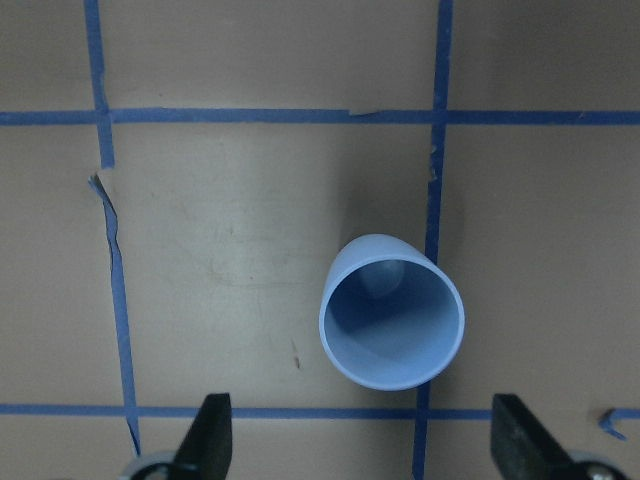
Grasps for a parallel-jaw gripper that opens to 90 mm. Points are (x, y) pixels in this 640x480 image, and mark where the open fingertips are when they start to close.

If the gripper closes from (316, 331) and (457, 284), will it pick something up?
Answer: Yes

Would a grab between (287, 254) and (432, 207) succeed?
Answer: No

